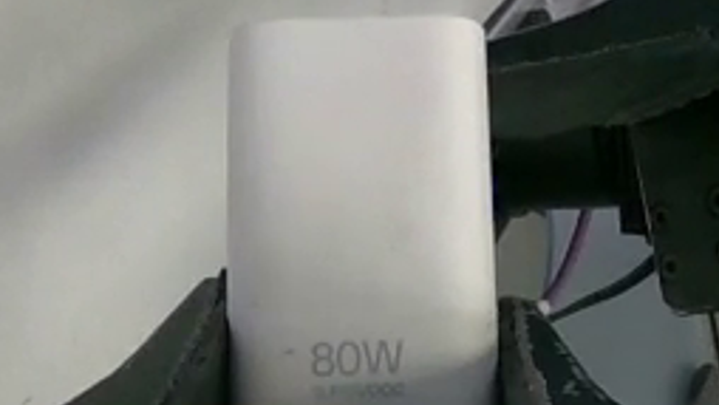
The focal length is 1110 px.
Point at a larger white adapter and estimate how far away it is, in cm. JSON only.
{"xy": [363, 315], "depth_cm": 12.4}
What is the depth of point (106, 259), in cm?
32.5
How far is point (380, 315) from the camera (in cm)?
12.4
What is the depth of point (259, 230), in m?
0.126
